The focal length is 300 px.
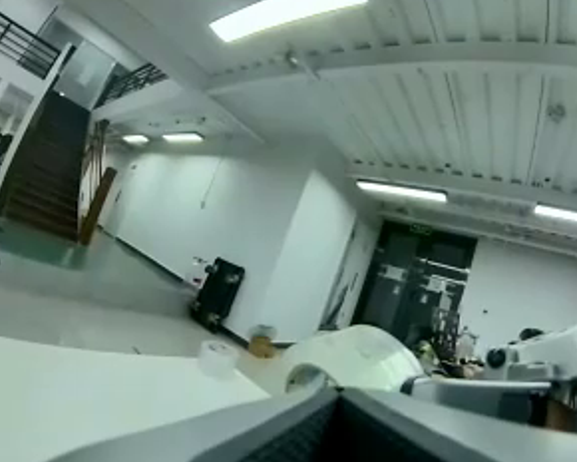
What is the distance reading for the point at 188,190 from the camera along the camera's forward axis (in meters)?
4.643

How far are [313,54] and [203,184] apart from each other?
2724mm

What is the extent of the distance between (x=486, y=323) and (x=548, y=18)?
3741 mm

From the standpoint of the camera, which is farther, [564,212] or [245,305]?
[245,305]

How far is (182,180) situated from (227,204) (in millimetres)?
1237

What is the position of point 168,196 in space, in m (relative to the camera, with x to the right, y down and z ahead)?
(-1.978, -0.570, 4.878)

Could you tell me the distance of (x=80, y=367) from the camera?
53.3 cm

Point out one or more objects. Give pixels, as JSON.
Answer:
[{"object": "held roll", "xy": [355, 361]}]

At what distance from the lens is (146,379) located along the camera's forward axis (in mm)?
601

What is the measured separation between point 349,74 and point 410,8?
689 mm

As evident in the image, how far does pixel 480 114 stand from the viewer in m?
2.045

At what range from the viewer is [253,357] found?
10.203 ft

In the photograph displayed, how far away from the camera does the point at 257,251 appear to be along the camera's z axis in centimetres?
357.6

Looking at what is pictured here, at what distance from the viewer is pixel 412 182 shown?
337.0 centimetres

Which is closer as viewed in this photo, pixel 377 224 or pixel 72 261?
pixel 72 261

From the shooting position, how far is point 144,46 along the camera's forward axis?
266.9cm

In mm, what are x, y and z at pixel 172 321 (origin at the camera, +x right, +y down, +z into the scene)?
(-1353, 1022, 3341)

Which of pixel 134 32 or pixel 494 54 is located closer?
pixel 494 54
